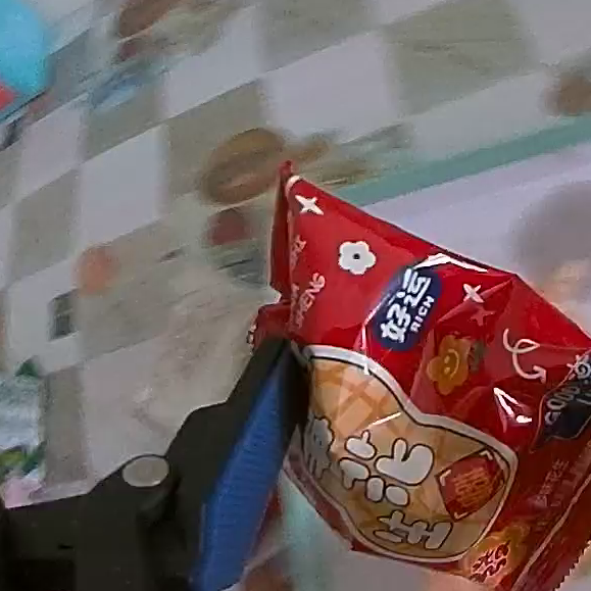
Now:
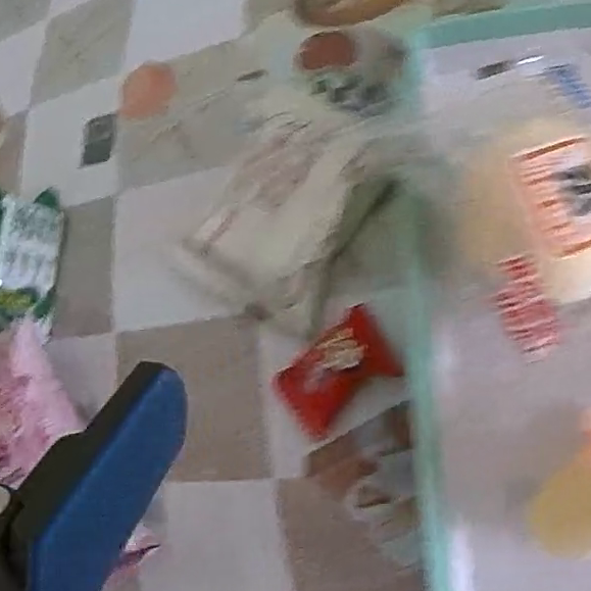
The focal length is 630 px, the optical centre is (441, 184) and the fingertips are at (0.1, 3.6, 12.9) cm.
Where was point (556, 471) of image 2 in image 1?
out of view
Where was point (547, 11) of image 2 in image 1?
[405, 175]
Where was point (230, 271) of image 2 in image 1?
[161, 432]
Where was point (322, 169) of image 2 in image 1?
[222, 343]
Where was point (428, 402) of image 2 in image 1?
[305, 540]
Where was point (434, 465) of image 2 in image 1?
[320, 589]
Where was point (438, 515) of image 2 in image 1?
out of view
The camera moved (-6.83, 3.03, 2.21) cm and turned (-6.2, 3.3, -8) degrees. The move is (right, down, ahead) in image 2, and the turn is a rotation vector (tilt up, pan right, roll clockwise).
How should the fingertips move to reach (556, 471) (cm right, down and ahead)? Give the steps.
Same point in image 1: out of view, so can't triangulate
Estimated depth ≈ 17.0 cm
Right of the camera ≈ 3.4 cm
Down from the camera ≈ 8.5 cm
Offset = (right, down, depth) − fingertips = (3.4, 8.5, 17.0) − (0.1, 3.6, 12.9) = (3.3, 4.9, 4.1) cm
Is that point where the fingertips would close? no
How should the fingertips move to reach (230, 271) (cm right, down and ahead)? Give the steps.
Same point in image 1: (161, 432)
Lens distortion: too large to triangulate
Estimated depth ≈ 20.7 cm
Right of the camera ≈ -7.3 cm
Down from the camera ≈ 3.0 cm
Offset = (right, down, depth) − fingertips = (-7.3, 3.0, 20.7) − (0.1, 3.6, 12.9) = (-7.4, -0.6, 7.8) cm
Is that point where the fingertips would close? no
